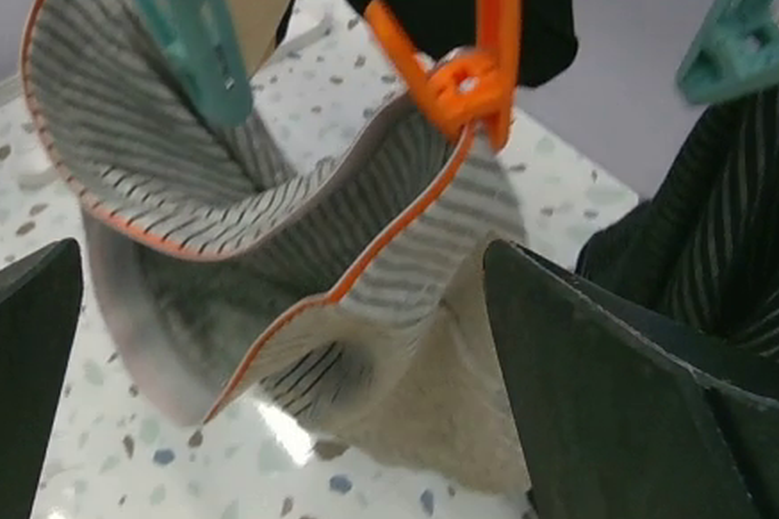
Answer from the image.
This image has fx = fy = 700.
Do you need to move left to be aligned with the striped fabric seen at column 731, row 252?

No

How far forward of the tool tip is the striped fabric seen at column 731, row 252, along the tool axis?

1.9 in

